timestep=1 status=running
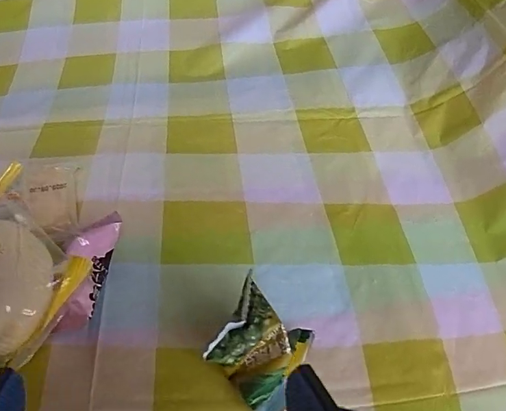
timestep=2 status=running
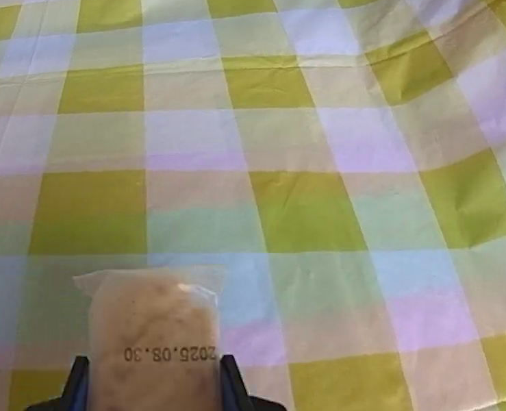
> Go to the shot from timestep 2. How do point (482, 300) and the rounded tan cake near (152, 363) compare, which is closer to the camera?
rounded tan cake near (152, 363)
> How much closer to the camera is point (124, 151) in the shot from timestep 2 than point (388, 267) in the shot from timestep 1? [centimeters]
4
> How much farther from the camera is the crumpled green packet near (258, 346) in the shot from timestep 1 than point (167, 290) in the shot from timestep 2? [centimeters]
5
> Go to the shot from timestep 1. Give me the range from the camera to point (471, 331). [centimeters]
24
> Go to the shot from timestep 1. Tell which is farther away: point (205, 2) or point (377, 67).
point (205, 2)
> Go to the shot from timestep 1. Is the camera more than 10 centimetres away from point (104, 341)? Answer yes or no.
Yes
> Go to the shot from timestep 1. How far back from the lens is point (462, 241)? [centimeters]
29
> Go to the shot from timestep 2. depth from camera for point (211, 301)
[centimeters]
13
